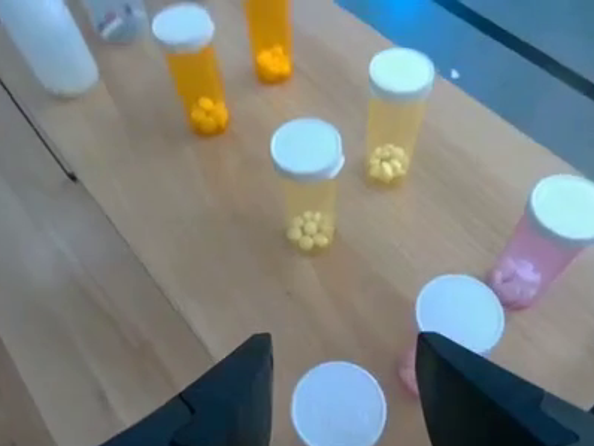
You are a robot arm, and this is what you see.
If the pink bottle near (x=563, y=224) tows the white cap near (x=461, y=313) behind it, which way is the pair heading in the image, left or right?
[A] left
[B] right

B

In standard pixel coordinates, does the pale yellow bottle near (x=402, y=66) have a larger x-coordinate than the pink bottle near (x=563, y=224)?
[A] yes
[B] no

B

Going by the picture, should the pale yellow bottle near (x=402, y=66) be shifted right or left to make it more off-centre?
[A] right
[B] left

A

